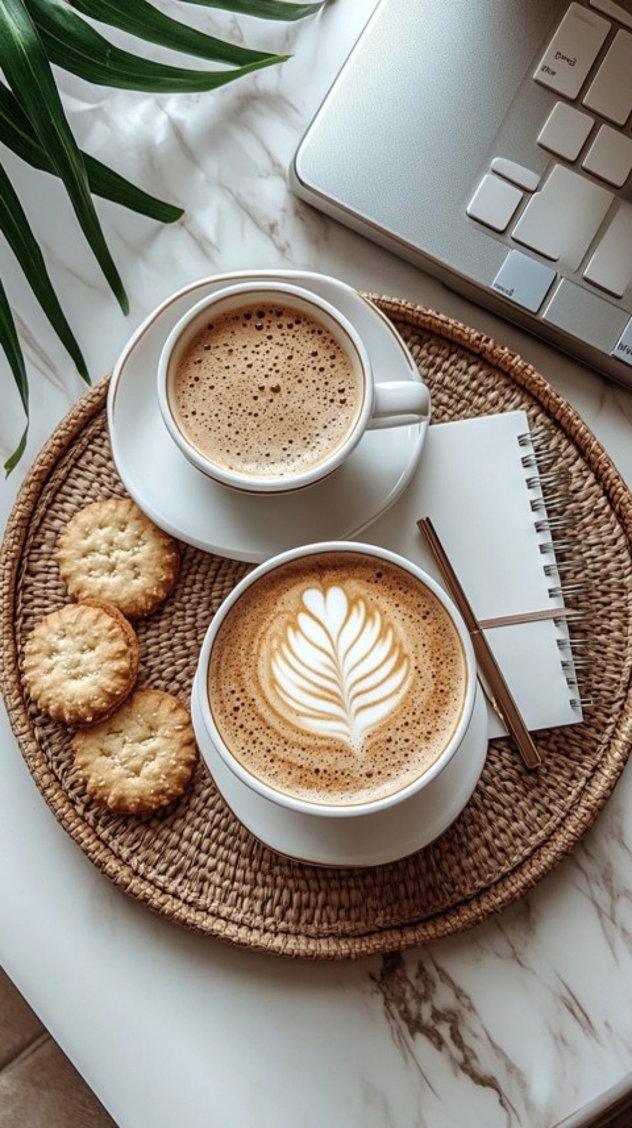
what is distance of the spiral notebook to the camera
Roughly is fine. 73 centimetres.
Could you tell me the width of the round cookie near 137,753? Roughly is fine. 6 centimetres.
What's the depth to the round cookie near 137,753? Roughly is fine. 72 centimetres.
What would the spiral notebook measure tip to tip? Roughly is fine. 15 centimetres.
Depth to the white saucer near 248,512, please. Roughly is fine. 71 centimetres.
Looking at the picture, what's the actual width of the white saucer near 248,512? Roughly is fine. 14 centimetres.
